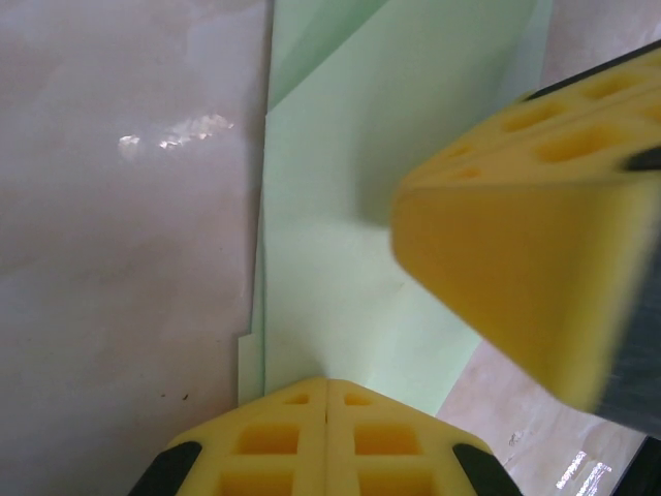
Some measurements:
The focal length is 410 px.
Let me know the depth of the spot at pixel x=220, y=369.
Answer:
78mm
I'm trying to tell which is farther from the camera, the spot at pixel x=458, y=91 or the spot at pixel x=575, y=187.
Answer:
the spot at pixel x=458, y=91
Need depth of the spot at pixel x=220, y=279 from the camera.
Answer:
74mm
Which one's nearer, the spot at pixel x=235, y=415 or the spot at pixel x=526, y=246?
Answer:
the spot at pixel x=526, y=246
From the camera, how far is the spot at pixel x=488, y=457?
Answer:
60mm
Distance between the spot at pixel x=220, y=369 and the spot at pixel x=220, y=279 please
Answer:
18mm
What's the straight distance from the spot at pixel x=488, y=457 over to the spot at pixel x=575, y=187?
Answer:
42mm
